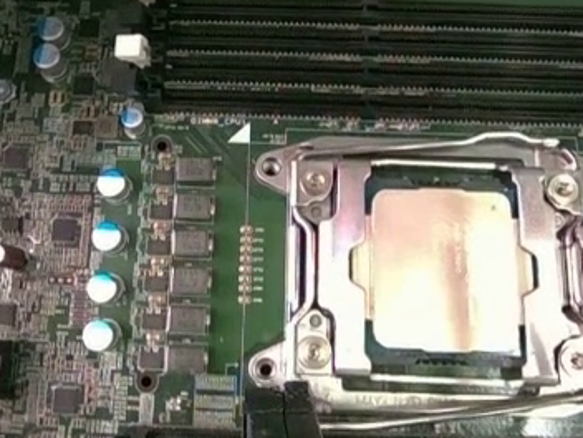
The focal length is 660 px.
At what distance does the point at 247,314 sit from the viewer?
183 mm

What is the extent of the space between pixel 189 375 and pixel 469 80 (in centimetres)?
11.7

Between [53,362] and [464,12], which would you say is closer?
[53,362]

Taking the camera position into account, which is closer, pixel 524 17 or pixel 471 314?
pixel 471 314

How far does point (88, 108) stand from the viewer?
0.624 feet

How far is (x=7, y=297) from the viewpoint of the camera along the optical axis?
18.0 cm

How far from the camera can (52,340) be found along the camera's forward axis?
179mm

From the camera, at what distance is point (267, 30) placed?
19.5 cm

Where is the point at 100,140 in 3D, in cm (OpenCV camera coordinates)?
(-5.6, -2.3, 18.9)

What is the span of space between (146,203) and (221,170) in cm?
2.3

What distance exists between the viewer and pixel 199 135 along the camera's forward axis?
0.191m

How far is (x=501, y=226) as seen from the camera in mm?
185

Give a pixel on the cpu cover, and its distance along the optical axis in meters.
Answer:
[318, 256], 0.183 meters

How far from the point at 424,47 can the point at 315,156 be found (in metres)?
0.048

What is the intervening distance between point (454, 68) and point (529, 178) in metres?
0.038

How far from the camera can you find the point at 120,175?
0.179m

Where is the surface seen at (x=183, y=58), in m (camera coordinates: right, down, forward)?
(-0.032, -0.048, 0.191)

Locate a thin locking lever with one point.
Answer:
[461,410]
